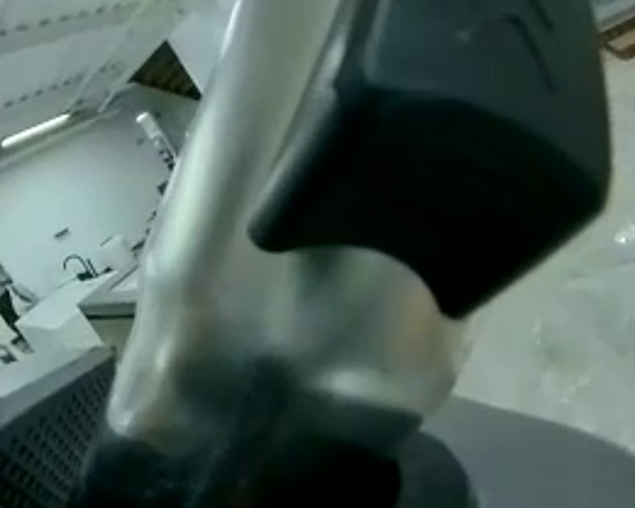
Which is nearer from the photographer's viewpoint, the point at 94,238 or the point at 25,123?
the point at 25,123

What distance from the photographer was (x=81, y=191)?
14.966 feet

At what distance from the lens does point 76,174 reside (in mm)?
4511

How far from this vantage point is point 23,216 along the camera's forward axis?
3.941 metres

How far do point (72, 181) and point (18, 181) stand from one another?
798 millimetres

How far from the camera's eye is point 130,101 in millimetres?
4953

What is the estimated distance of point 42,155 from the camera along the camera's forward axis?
13.556 feet

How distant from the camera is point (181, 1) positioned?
376.2 cm

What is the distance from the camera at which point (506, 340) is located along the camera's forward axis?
1.354 m

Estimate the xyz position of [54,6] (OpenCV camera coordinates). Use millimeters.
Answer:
(-2120, -2118, 2137)

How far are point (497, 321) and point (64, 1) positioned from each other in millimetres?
3725

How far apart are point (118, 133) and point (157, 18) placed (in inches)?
84.50

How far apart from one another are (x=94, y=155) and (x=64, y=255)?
1.633m

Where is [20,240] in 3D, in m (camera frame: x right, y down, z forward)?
(-3.902, -0.022, 3.920)

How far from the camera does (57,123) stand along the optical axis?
4.148 meters

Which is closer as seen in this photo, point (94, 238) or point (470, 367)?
point (470, 367)

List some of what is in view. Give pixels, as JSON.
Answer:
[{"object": "shiny metal vacuum tube", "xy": [238, 189]}]

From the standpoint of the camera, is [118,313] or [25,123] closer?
[118,313]
